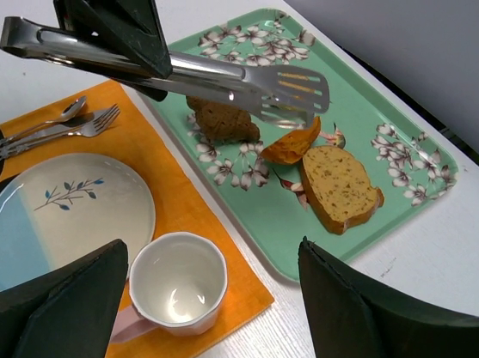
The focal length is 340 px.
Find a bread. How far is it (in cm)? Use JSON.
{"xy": [342, 197], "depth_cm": 42.5}
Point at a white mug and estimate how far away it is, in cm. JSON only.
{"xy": [178, 274], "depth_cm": 36.1}
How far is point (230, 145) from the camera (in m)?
0.49
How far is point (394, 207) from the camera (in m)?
0.45
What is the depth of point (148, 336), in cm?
36.2
